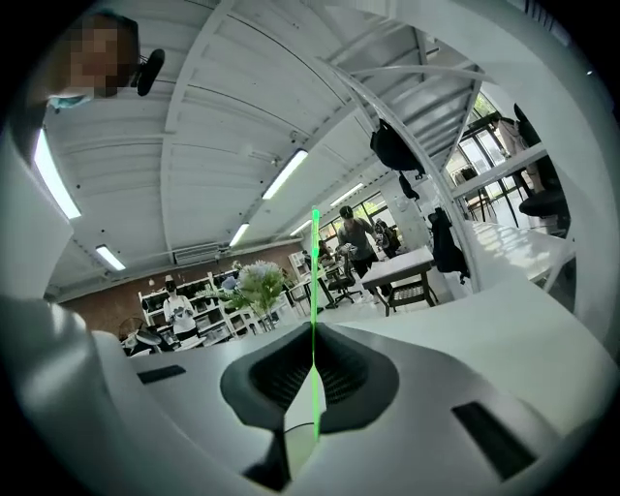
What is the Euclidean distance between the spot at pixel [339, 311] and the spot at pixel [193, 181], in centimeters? 372.1 centimeters
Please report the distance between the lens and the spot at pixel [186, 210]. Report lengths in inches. 99.7 inches
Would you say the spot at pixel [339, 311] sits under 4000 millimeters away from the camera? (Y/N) Y
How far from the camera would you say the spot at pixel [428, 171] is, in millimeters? 381 millimeters
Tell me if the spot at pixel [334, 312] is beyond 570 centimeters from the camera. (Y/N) N
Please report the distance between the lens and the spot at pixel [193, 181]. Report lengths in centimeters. 199.8 centimeters
